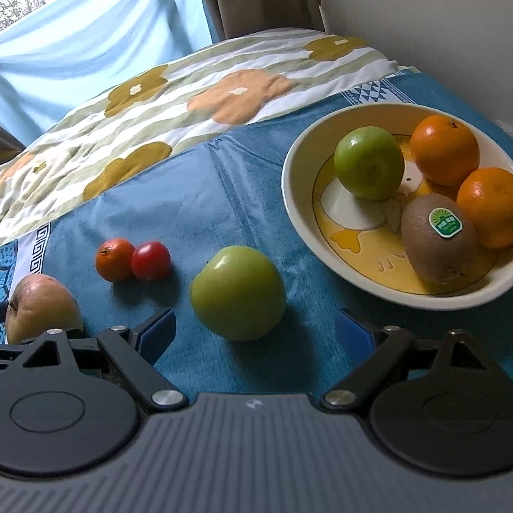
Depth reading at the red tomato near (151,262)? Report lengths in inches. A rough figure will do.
8
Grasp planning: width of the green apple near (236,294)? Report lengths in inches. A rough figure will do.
2
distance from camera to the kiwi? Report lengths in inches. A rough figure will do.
6
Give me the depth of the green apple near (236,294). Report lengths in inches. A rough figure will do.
6
